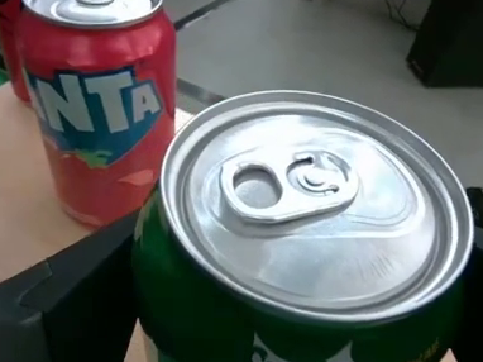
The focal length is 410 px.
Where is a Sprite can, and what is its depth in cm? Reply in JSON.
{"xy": [306, 248], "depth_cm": 6.7}
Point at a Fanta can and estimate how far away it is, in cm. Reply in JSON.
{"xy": [96, 93], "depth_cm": 16.1}
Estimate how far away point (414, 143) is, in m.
0.088
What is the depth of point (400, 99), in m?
2.033
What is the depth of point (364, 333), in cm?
6.2
